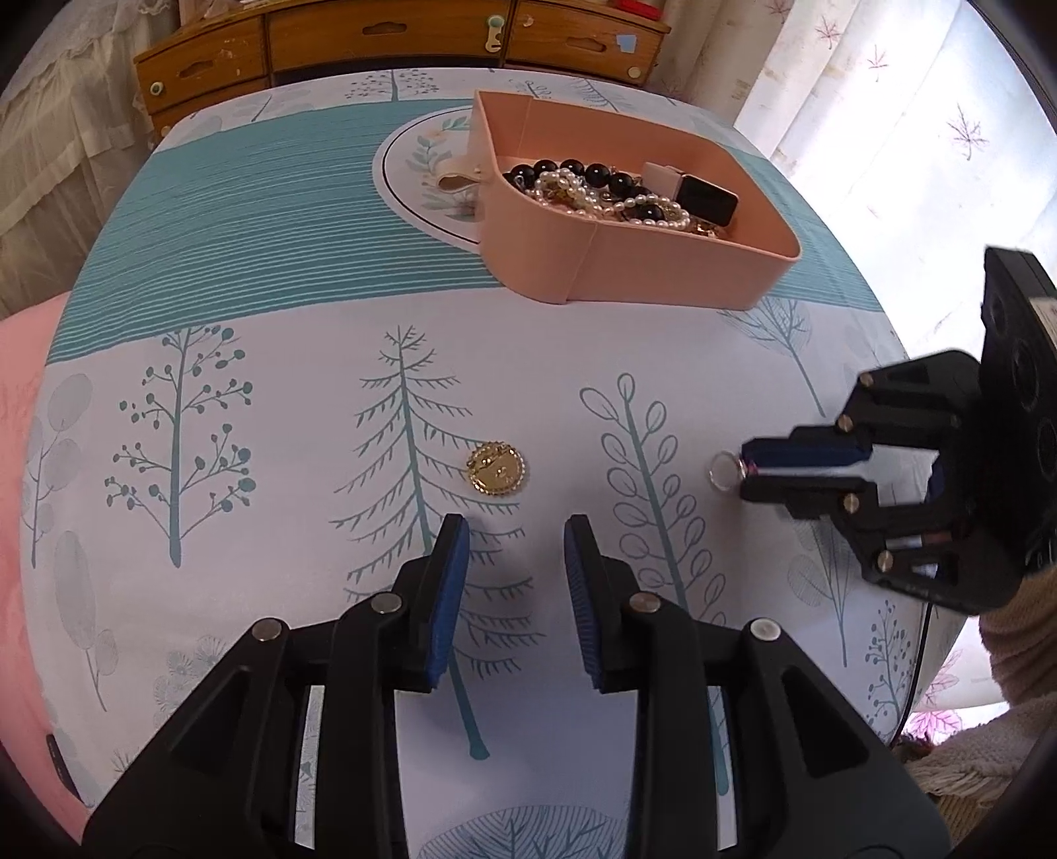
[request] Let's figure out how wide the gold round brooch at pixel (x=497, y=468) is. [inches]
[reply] Something like 0.8 inches.
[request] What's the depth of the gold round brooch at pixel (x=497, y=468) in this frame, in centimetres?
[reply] Roughly 13.7 centimetres.
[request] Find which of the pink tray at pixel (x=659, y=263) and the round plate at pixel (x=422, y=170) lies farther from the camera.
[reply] It's the round plate.
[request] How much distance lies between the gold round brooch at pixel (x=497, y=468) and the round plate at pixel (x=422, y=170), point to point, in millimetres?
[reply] It comes to 187 millimetres.
